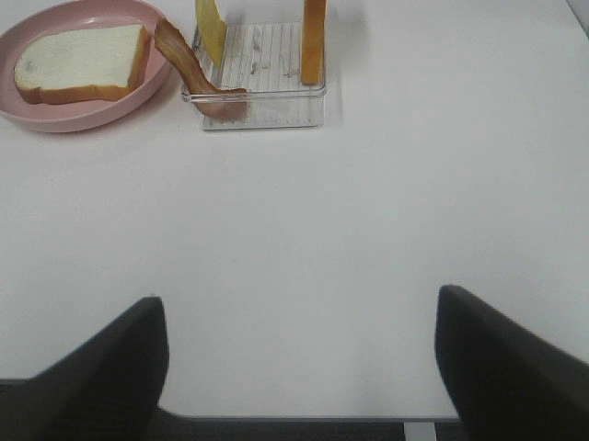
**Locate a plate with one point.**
(92,106)

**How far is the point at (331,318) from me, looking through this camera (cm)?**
Approximately 33.3 centimetres.

